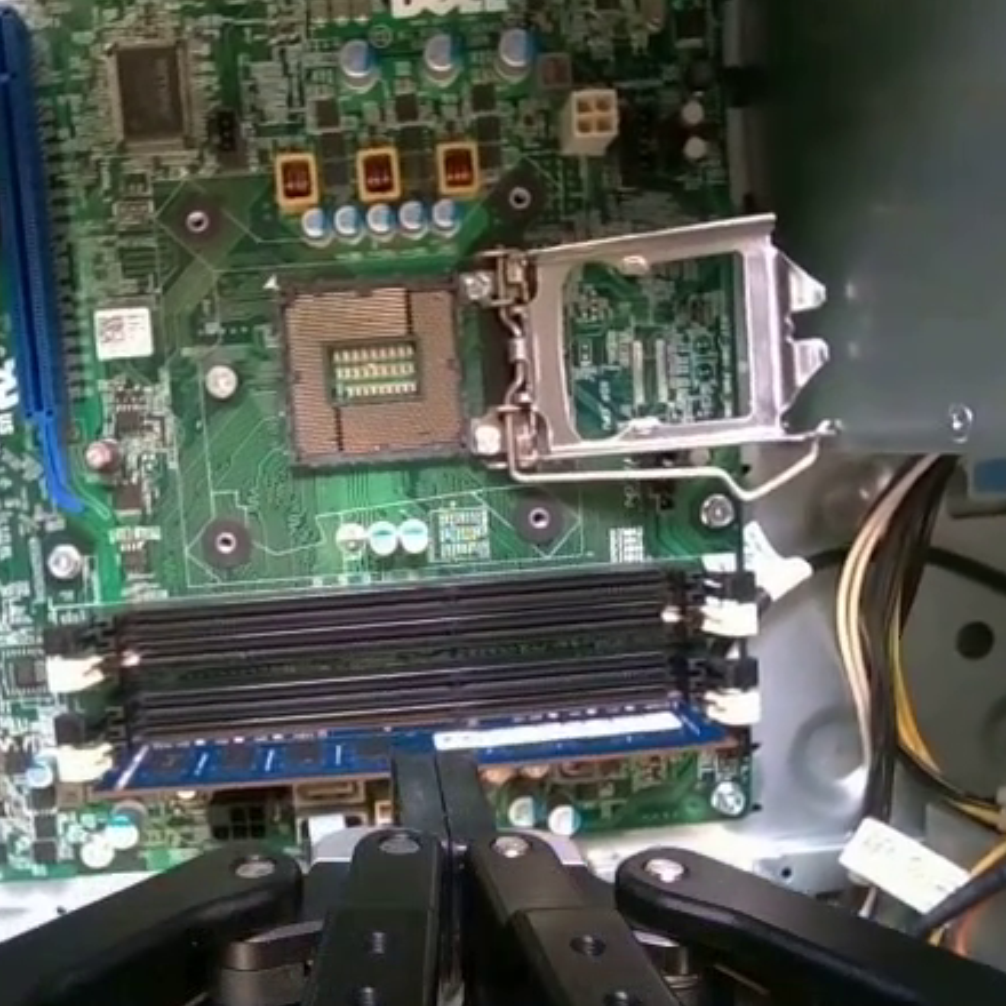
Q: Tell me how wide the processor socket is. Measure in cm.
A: around 4.0 cm
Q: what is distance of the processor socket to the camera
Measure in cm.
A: around 21.3 cm
